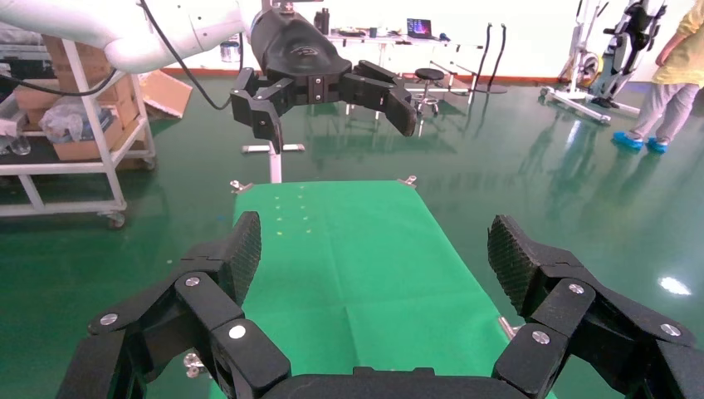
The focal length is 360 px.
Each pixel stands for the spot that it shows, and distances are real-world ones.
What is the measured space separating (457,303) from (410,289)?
0.111 m

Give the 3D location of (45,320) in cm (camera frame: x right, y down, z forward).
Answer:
(-107.9, 40.7, 125.1)

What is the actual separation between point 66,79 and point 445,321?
1773 millimetres

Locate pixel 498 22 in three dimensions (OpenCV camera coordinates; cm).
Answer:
(160.0, -200.5, 399.1)

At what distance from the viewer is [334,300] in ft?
2.751

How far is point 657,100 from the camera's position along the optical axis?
300.7 centimetres

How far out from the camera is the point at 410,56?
12.798 feet

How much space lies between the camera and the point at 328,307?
81.9 centimetres

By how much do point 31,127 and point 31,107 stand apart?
0.330ft

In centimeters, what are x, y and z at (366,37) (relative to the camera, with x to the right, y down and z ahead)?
(10.9, -149.1, 325.0)

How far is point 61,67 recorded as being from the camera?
1488mm

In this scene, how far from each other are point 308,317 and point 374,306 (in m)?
0.154

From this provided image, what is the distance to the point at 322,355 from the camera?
0.718 meters

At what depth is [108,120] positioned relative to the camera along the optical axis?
5.538 feet

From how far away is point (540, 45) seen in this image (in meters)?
4.198

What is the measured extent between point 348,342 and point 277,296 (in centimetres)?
21.3

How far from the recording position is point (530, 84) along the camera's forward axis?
14.436 feet

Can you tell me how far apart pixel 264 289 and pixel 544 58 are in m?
4.653
